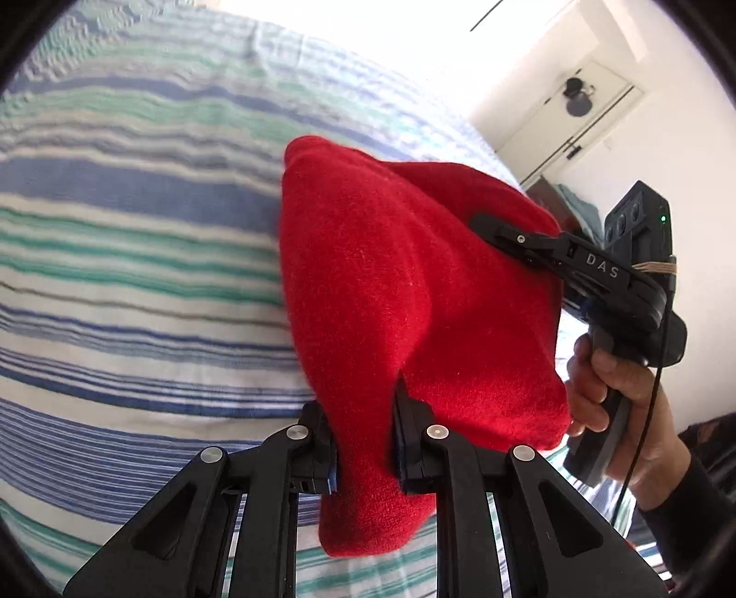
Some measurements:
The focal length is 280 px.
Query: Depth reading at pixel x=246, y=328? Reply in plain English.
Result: The camera sees pixel x=246, y=328 at a depth of 7.0 inches.
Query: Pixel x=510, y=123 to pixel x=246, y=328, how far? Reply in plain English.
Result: A string stretched from pixel x=510, y=123 to pixel x=246, y=328 would measure 120.0 inches.
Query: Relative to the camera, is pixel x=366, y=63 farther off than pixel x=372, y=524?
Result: Yes
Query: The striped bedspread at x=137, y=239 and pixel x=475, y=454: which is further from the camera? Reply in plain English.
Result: Between the striped bedspread at x=137, y=239 and pixel x=475, y=454, the one lying at greater depth is the striped bedspread at x=137, y=239.
